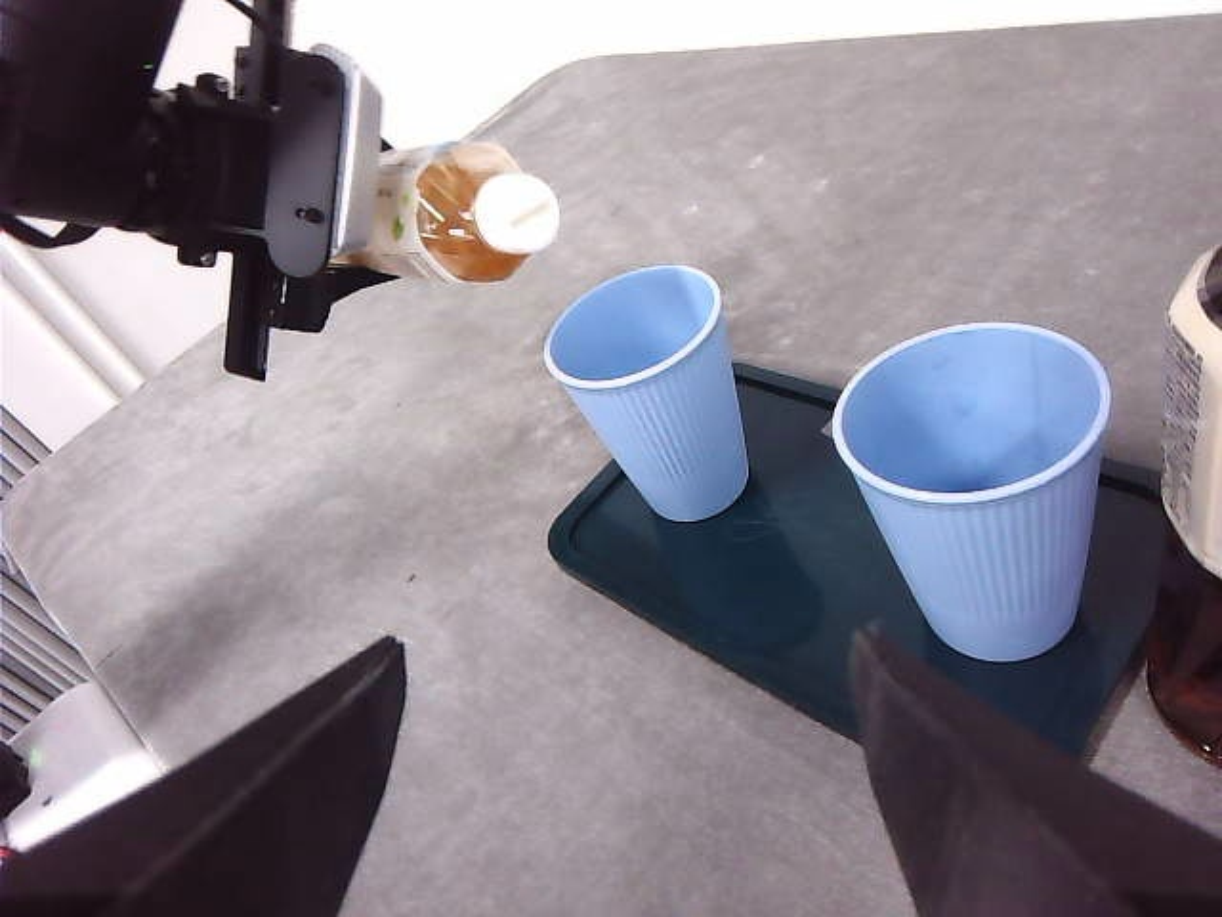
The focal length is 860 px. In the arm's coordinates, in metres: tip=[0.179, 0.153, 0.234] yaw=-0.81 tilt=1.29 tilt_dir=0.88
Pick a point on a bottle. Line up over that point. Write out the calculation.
Bottle: at (449, 211)
Going straight down, the gripper lands: below the picture
Gap right in the picture: about -0.067 m
Gap up in the picture: about 0.207 m
Picture right, in the arm's axes = (cos(yaw), sin(yaw)) = (cos(-0.81), sin(-0.81)) = (0.689, -0.724)
Picture up, in the arm's axes = (-sin(yaw), cos(yaw)) = (0.724, 0.689)
Move = gap right * picture right + gap up * picture up = -0.067 * (0.689, -0.724) + 0.207 * (0.724, 0.689) = (0.104, 0.191) m
New position = tip + move = (0.179, 0.153) + (0.104, 0.191) = (0.283, 0.344) m
Distance to move = sqrt(0.104^2 + 0.191^2) = 0.217 m
Lined up before moving (within 0.02 m)? 0.217 >= 0.02, so no
